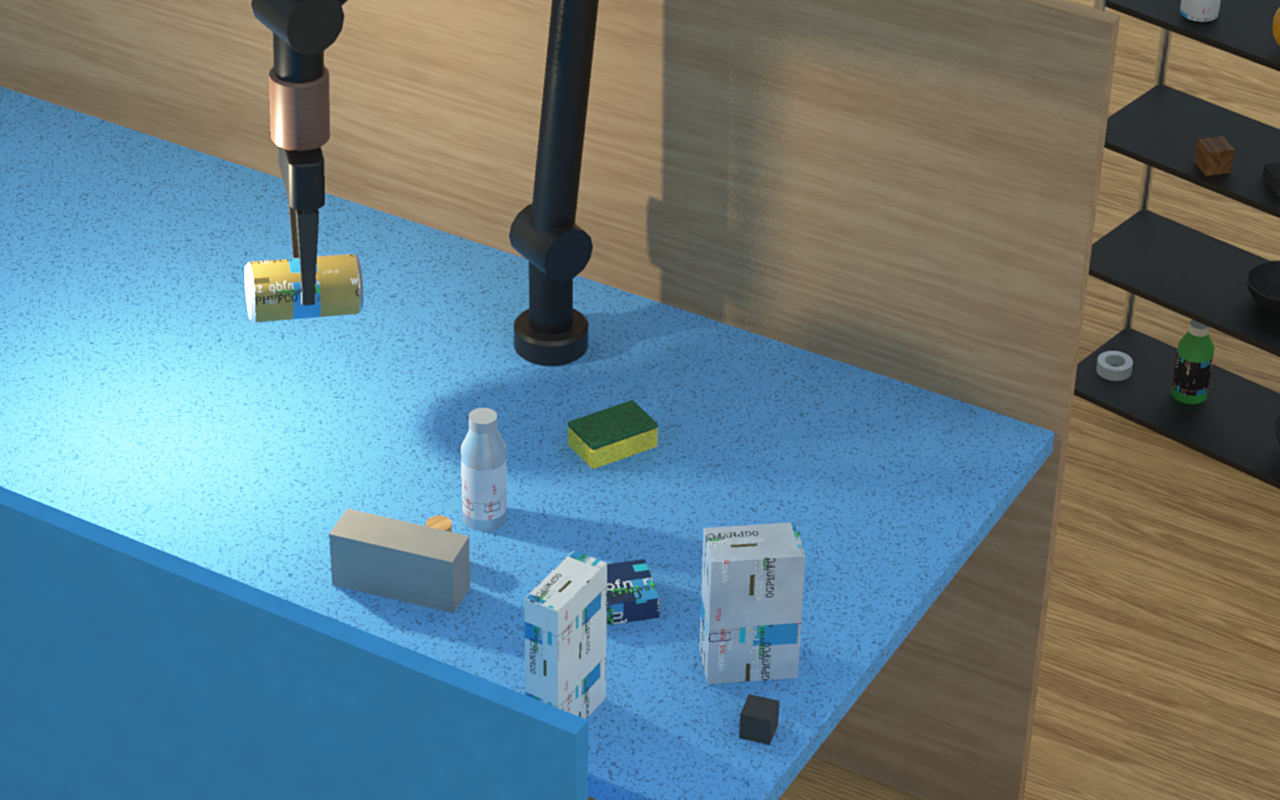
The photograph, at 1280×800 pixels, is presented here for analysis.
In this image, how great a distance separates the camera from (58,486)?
10.533 ft

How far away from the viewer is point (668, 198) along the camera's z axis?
3441 mm

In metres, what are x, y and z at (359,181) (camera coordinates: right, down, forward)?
(-0.354, -0.276, 3.686)

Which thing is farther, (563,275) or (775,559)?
(563,275)

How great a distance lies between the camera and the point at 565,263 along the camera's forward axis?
10.965ft

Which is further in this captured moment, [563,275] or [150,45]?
[150,45]

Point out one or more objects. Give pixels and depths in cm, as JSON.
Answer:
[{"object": "bottle", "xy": [484, 473], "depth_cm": 311.1}, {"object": "block", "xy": [400, 560], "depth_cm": 302.5}]

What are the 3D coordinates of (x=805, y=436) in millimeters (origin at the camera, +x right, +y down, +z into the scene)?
(187, 41, 3308)

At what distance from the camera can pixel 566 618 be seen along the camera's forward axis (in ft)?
9.167

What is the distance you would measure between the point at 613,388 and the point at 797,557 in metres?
0.565

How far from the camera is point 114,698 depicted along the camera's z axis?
263.6 centimetres

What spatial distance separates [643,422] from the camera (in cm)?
327.0

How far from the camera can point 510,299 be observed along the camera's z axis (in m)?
3.530

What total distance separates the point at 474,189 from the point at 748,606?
88.7 cm

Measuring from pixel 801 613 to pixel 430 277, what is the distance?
85.5cm

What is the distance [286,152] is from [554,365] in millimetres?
501

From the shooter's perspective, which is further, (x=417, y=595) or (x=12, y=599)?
(x=417, y=595)

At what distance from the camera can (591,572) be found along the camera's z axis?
9.258 ft
